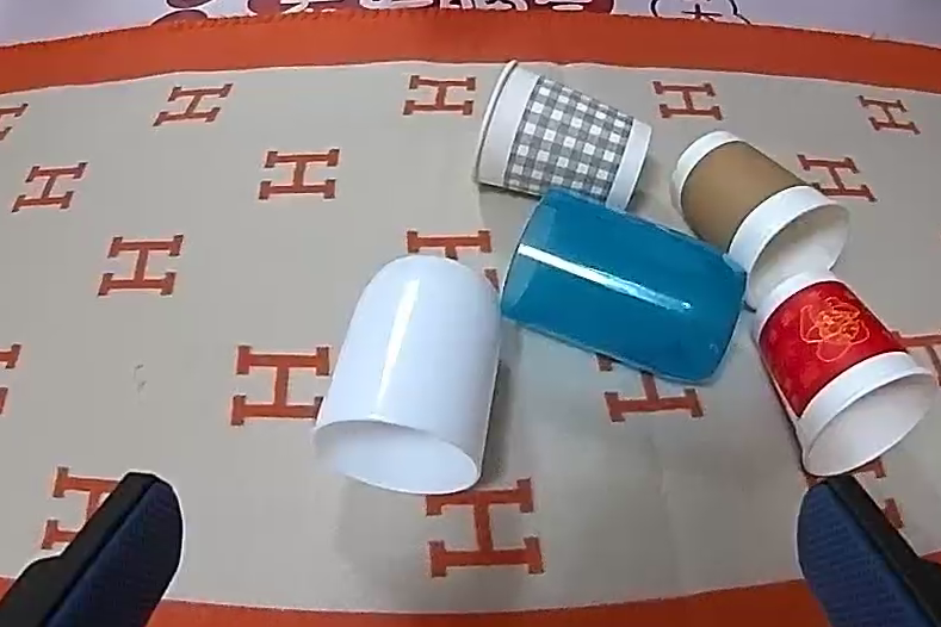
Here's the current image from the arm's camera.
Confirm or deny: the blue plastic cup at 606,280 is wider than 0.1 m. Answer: No
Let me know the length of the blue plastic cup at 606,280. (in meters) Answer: 0.101
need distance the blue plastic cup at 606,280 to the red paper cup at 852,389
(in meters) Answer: 0.116
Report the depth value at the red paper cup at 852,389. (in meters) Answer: 0.269
